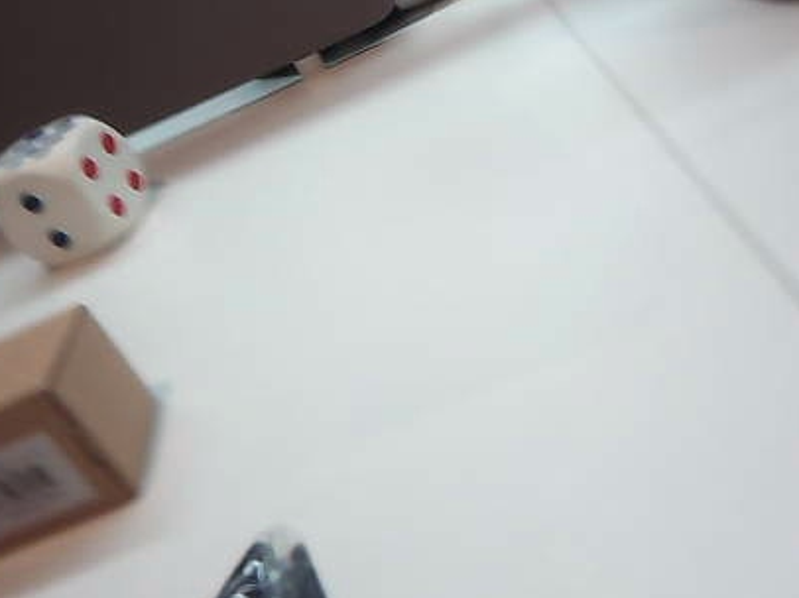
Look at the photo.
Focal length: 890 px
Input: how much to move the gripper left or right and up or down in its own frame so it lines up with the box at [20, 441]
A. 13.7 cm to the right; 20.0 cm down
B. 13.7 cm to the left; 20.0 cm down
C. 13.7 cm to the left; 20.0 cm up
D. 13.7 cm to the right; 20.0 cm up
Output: B. 13.7 cm to the left; 20.0 cm down
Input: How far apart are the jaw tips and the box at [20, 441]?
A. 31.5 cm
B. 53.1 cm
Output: A. 31.5 cm
